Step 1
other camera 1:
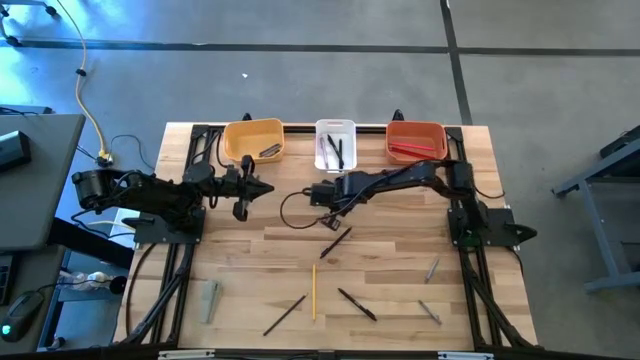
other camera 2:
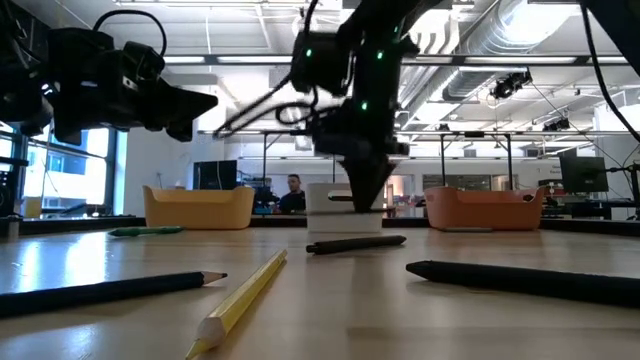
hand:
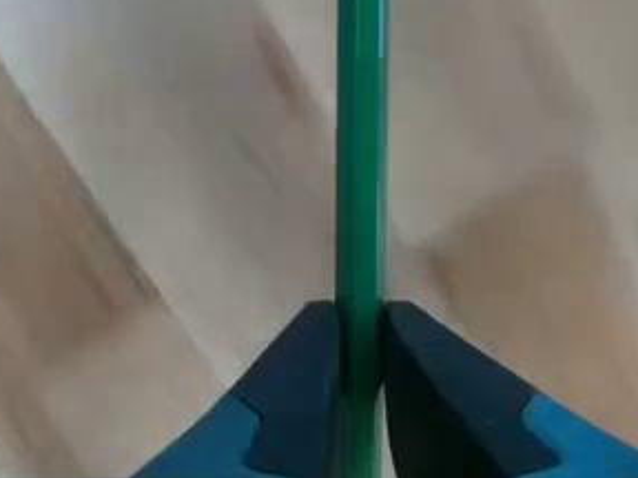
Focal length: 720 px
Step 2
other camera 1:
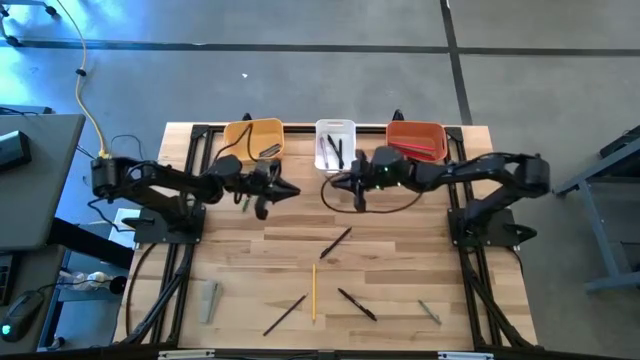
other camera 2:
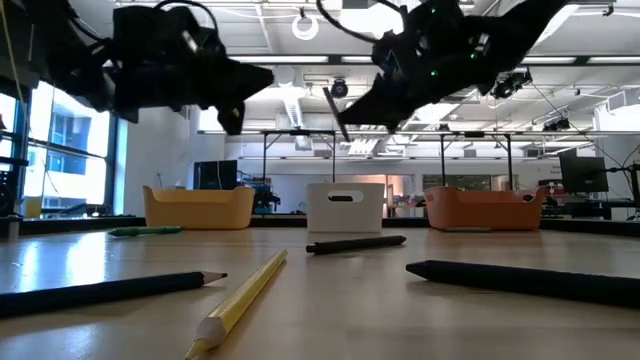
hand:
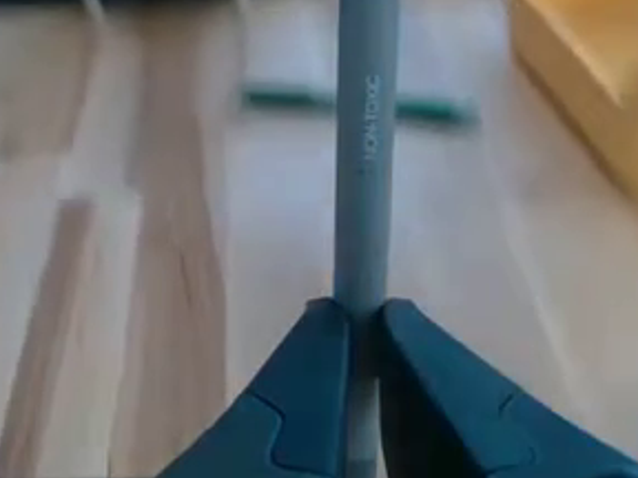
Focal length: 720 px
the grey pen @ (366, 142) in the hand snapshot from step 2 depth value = 9.6 cm
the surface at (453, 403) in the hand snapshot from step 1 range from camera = 7.4 cm
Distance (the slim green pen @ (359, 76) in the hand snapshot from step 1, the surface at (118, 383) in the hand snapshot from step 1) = 7.4 cm
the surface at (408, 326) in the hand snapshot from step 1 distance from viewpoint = 9.6 cm
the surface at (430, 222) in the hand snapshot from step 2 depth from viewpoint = 34.9 cm
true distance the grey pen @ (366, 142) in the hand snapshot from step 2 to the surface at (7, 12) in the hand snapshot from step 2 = 49.7 cm
